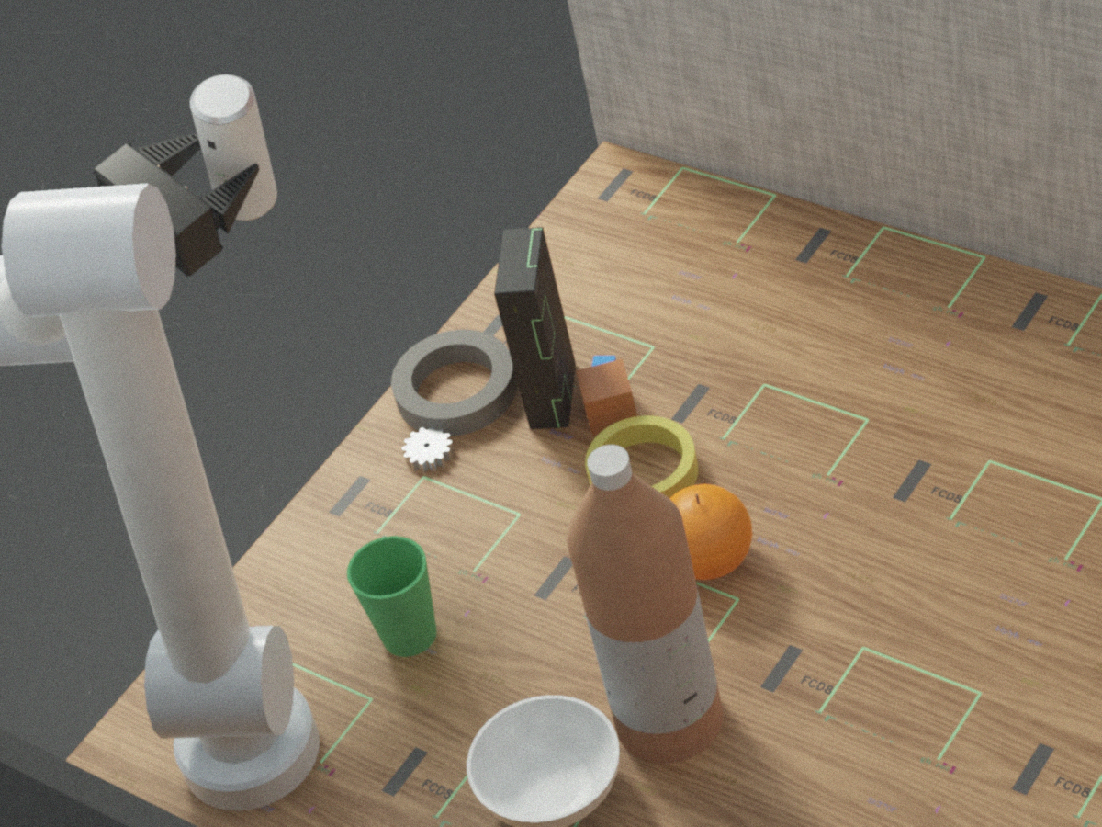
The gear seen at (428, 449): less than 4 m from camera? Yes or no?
yes

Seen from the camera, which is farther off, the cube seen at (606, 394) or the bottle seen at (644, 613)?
the cube

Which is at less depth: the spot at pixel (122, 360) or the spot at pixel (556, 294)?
the spot at pixel (122, 360)

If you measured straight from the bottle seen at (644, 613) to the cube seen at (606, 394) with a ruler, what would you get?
0.40 m

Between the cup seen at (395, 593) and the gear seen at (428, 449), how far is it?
0.24 m

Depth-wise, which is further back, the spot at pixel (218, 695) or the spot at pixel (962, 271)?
the spot at pixel (962, 271)

